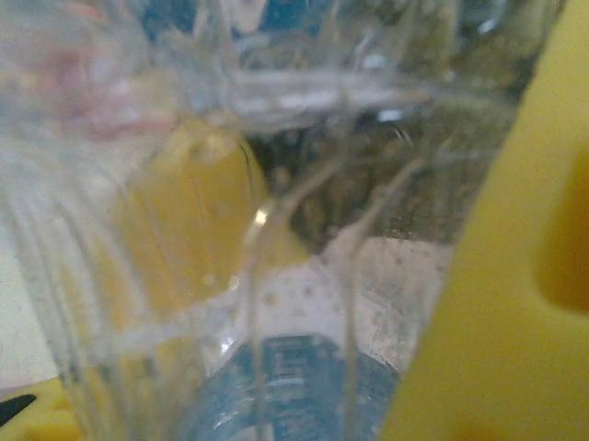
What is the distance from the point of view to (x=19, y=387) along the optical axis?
0.30 meters

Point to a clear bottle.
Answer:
[276, 276]

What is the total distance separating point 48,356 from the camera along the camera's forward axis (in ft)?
0.94
